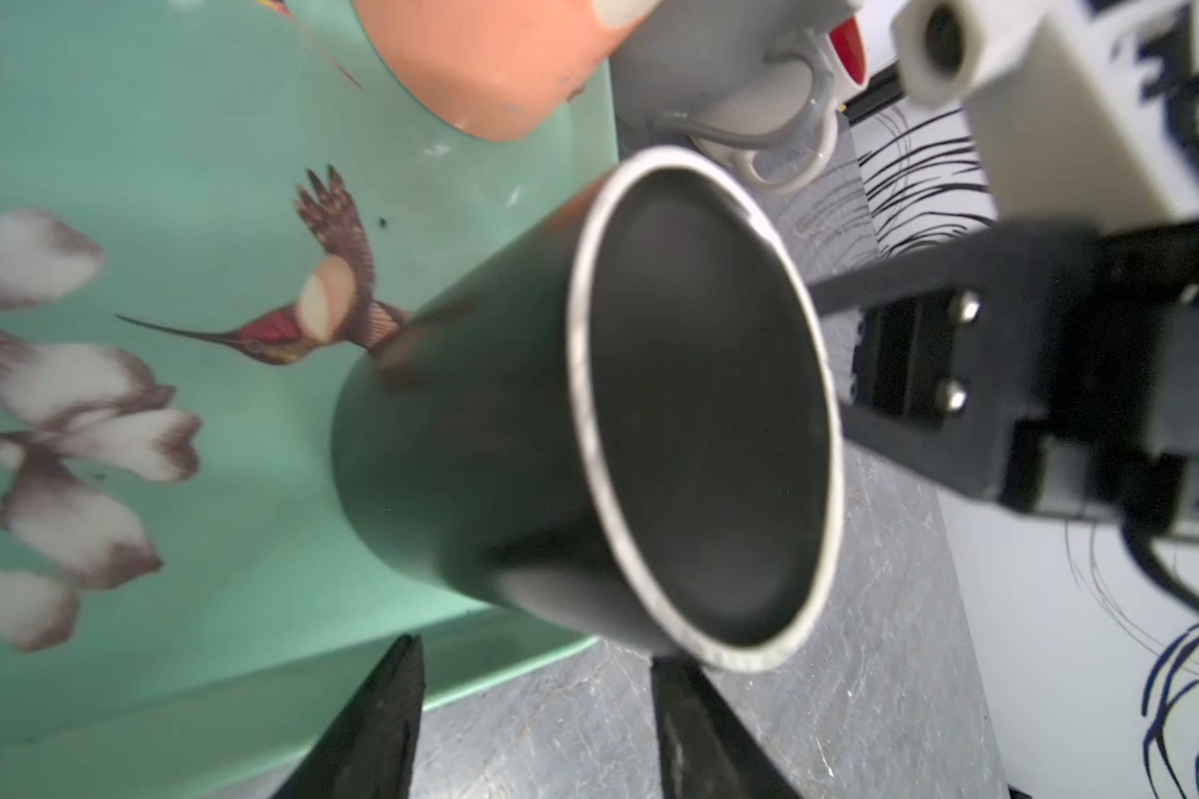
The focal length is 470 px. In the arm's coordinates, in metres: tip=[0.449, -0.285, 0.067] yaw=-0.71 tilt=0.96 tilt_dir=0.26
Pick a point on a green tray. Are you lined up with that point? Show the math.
Green tray: at (101, 91)
Going straight down, the gripper lands at: (421, 612)
Offset right in the picture ≈ -0.089 m
Offset up in the picture ≈ 0.115 m
Picture right, in the arm's axes = (cos(yaw), sin(yaw)) = (cos(-0.71), sin(-0.71)) = (0.758, -0.652)
Picture up, in the arm's axes = (-sin(yaw), cos(yaw)) = (0.652, 0.758)
Move = offset right × picture right + offset up × picture up = -0.089 × (0.758, -0.652) + 0.115 × (0.652, 0.758) = (0.008, 0.145) m
New position = tip + move = (0.449, -0.285) + (0.008, 0.145) = (0.457, -0.140) m
Distance to move = √(0.008² + 0.145²) = 0.145 m
Lined up (within 0.02 m)? 0.145 ≥ 0.02, so no
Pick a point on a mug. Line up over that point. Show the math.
Mug: at (494, 36)
Going straight down, the gripper lands at: (421, 612)
Offset right in the picture ≈ -0.007 m (measured parallel to the ground, though from here the point appears right of the landing spot)
Offset up in the picture ≈ 0.155 m
Picture right, in the arm's axes = (cos(yaw), sin(yaw)) = (cos(-0.71), sin(-0.71)) = (0.758, -0.652)
Picture up, in the arm's axes = (-sin(yaw), cos(yaw)) = (0.652, 0.758)
Move = offset right × picture right + offset up × picture up = -0.007 × (0.758, -0.652) + 0.155 × (0.652, 0.758) = (0.096, 0.122) m
New position = tip + move = (0.449, -0.285) + (0.096, 0.122) = (0.545, -0.163) m
Distance to move = √(0.096² + 0.122²) = 0.155 m
Already lined up (within 0.02 m)? 0.155 ≥ 0.02, so no
